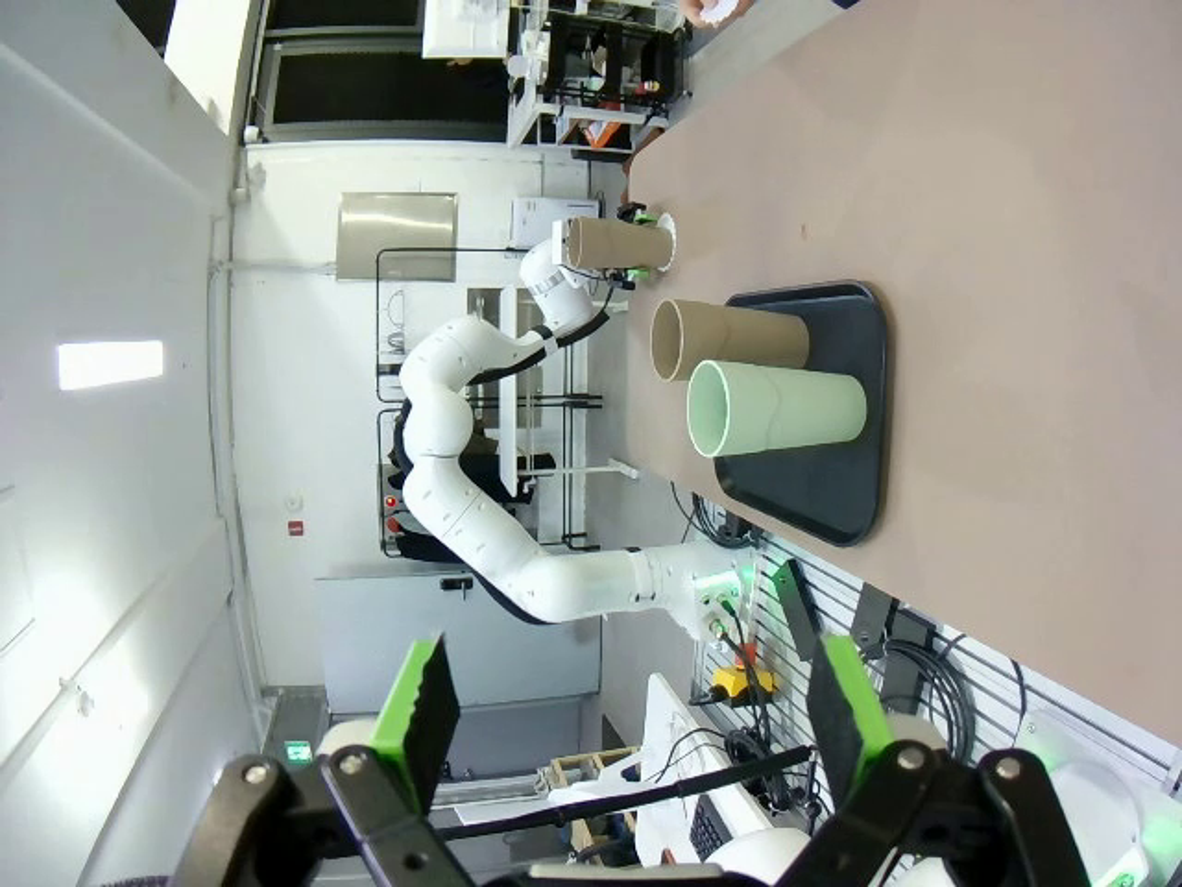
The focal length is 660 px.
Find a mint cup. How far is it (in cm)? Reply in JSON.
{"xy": [745, 407], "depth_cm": 55.0}
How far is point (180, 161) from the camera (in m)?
2.971
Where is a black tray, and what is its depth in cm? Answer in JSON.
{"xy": [815, 488], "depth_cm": 69.4}
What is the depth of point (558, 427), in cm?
439.8
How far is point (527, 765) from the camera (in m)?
4.638
